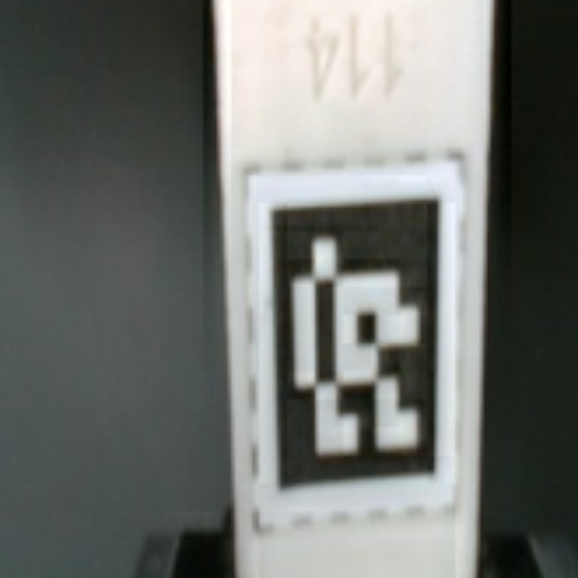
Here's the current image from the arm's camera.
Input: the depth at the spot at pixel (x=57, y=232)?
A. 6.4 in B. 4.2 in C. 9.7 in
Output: B. 4.2 in
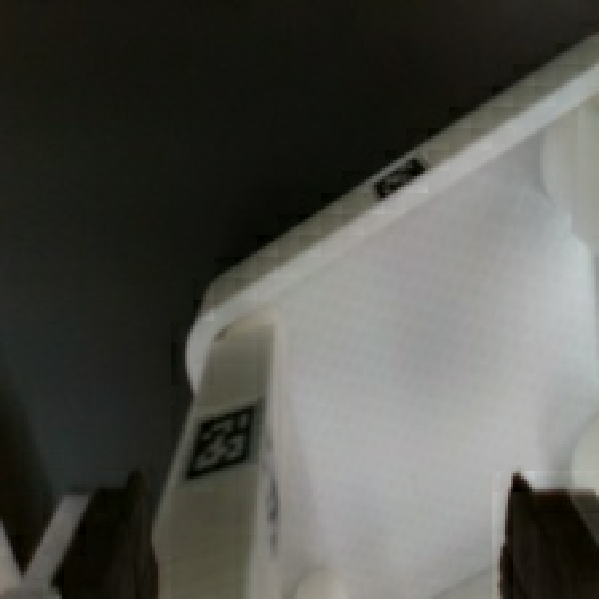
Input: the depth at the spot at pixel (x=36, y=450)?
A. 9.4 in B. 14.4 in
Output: A. 9.4 in
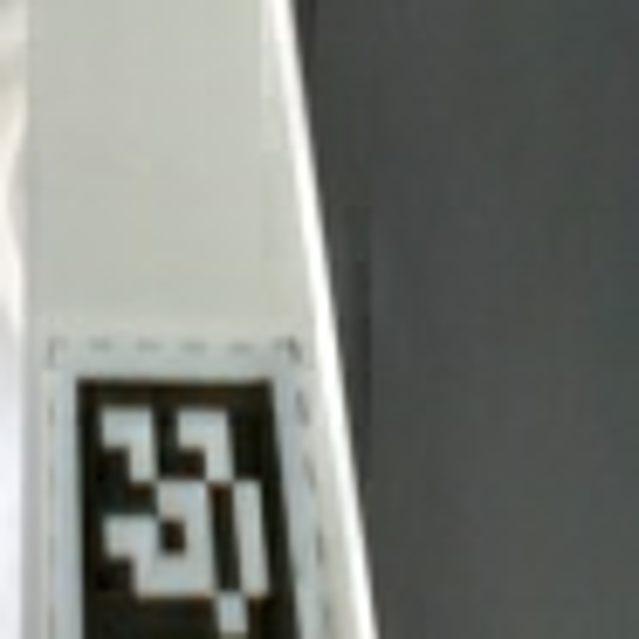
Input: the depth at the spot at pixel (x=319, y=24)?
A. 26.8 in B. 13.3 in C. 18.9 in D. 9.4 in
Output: D. 9.4 in
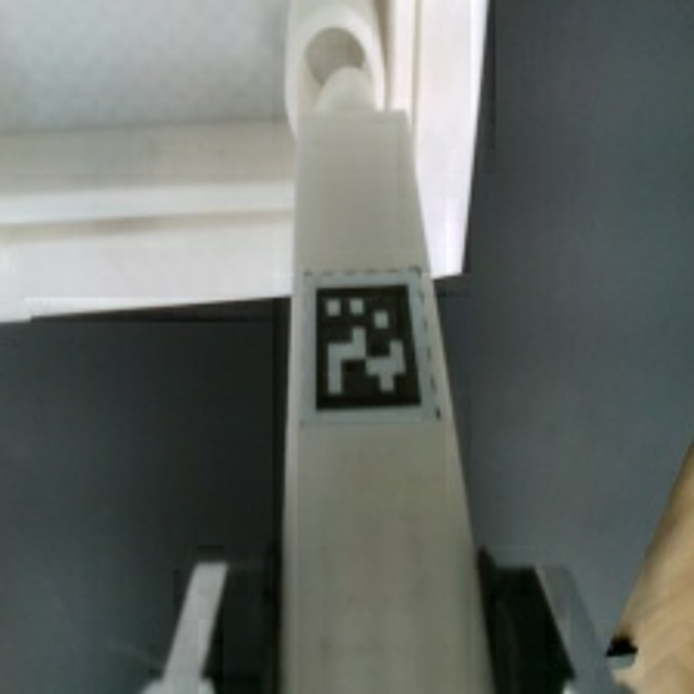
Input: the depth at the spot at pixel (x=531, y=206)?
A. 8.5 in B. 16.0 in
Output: A. 8.5 in
